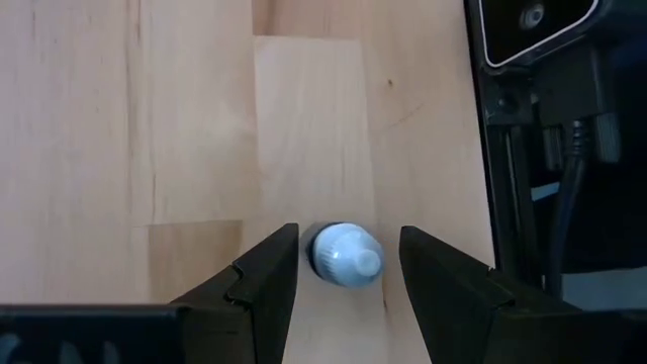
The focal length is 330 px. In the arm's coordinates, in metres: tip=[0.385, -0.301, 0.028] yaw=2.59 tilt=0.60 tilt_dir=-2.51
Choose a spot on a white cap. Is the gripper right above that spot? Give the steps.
White cap: pixel (347, 251)
Where the gripper would land: (356, 242)
Error right in the picture ~ -0.004 m
Error up in the picture ~ -0.003 m
Picture right, in the arm's axes = (cos(yaw), sin(yaw)) = (cos(2.59), sin(2.59)) = (-0.852, 0.524)
Picture up, in the arm's axes = (-sin(yaw), cos(yaw)) = (-0.524, -0.852)
Move = error right * picture right + error up * picture up = -0.004 * (-0.852, 0.524) + (-0.003) * (-0.524, -0.852) = (0.005, 0.000) m
New position = tip + move = (0.385, -0.301) + (0.005, 0.000) = (0.390, -0.301) m
Distance to move = sqrt(0.005**2 + 0.000**2) = 0.005 m
Lined up (within 0.02 m)? 0.005 < 0.02, so yes
